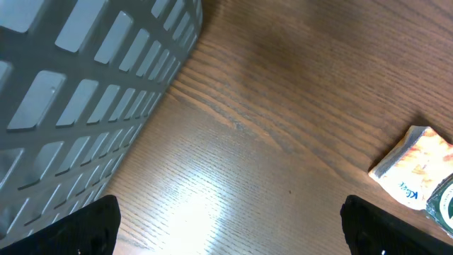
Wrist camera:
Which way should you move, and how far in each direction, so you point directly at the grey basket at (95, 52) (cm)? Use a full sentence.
Lining up the fingers on the grey basket means moving them 6.6 cm left and 5.6 cm up.
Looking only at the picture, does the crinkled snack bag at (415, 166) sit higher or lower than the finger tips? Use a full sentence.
The crinkled snack bag at (415, 166) is higher in the picture.
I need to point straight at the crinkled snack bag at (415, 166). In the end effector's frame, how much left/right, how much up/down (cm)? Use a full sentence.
To line the gripper up with the crinkled snack bag at (415, 166) in its own frame, it should move 19.2 cm right and 6.6 cm down.
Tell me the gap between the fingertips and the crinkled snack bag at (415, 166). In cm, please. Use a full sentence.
Distance from the claw tips to the crinkled snack bag at (415, 166) is estimated at 23.7 cm.
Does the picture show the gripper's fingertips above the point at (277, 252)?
Yes.
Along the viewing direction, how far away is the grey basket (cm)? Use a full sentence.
From where the picture was taken, the grey basket is about 11.5 cm away.
